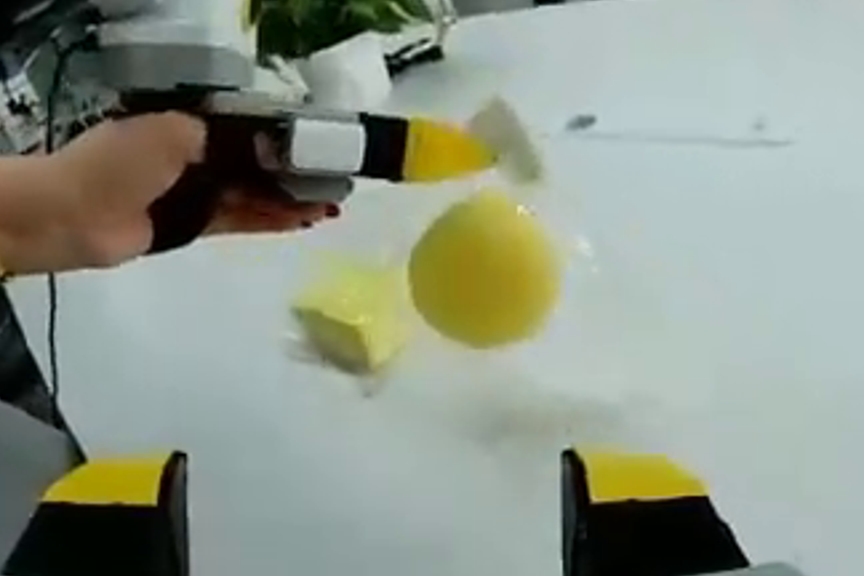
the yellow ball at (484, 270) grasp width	0.076 m
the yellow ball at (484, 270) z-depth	0.266 m
